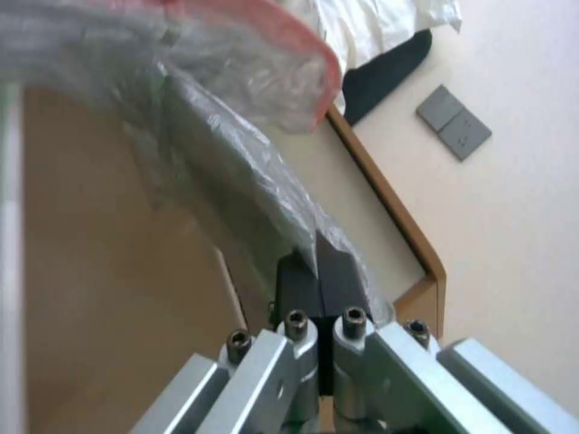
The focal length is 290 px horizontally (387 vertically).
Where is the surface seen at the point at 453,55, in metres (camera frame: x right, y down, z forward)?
(0.468, -0.351, 0.828)

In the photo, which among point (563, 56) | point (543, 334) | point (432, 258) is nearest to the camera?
point (432, 258)

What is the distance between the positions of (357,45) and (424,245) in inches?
21.10

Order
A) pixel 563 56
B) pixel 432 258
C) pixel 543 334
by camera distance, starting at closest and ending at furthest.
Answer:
pixel 432 258 < pixel 543 334 < pixel 563 56

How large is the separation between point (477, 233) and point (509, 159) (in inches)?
6.29

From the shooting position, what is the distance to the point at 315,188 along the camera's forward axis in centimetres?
46.9

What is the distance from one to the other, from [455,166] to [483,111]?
13.5 cm

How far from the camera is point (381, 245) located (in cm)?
39.6

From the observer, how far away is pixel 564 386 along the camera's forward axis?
52.4 cm

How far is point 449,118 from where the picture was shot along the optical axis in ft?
2.537

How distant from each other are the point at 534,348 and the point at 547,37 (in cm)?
58.6

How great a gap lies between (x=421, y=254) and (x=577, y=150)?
562 millimetres

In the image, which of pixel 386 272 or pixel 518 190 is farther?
pixel 518 190

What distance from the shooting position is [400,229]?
1.254 ft

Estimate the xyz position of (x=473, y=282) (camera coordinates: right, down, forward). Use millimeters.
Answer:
(402, 105, 635)

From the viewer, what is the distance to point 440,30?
0.870m

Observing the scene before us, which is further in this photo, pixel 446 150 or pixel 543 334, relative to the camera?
pixel 446 150

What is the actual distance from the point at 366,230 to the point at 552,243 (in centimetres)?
47.5

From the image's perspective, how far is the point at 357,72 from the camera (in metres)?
0.843

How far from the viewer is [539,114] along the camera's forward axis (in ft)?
2.247

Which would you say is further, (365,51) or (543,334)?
(365,51)

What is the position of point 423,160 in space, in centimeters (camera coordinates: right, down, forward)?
(35.4, -11.5, 77.2)

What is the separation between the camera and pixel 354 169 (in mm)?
446
